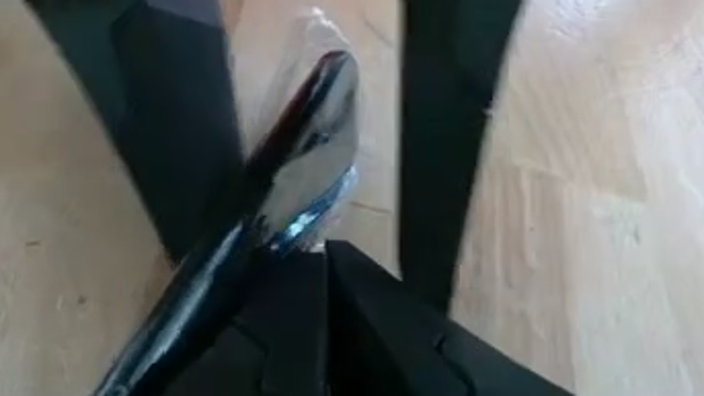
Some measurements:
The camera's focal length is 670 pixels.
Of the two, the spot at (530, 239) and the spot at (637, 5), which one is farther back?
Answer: spot at (637, 5)
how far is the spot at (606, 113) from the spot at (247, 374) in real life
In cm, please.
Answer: 8.1
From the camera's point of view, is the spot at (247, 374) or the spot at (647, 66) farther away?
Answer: spot at (647, 66)
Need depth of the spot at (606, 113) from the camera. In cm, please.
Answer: 11.8
